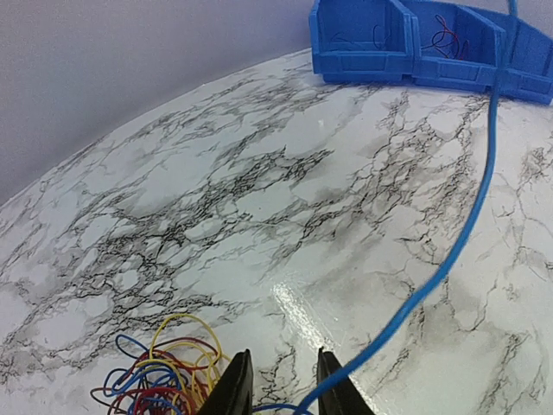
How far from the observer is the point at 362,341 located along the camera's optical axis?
18.9 centimetres

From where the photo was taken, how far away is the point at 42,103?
14.48 inches

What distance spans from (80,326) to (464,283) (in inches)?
13.65

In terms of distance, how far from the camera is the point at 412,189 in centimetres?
27.1

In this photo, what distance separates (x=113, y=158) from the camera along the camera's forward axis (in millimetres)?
392

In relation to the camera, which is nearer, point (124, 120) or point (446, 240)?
point (446, 240)

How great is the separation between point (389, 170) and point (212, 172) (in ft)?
0.65

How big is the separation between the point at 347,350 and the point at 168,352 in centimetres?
13.5

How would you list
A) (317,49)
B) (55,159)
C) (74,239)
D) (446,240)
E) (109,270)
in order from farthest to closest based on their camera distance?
1. (55,159)
2. (317,49)
3. (74,239)
4. (109,270)
5. (446,240)

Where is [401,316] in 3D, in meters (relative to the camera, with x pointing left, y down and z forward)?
(-0.089, 0.076, 0.196)

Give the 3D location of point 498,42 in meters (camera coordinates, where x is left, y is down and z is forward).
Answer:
(-0.337, -0.265, 0.313)

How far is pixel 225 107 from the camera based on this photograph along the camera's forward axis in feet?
1.40

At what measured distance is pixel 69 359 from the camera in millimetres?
199

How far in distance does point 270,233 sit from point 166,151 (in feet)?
0.70

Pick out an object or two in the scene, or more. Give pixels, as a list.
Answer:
- blue cable [467, 233]

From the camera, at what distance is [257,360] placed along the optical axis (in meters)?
0.19

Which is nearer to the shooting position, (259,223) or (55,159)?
(259,223)

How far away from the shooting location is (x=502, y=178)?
0.26 m
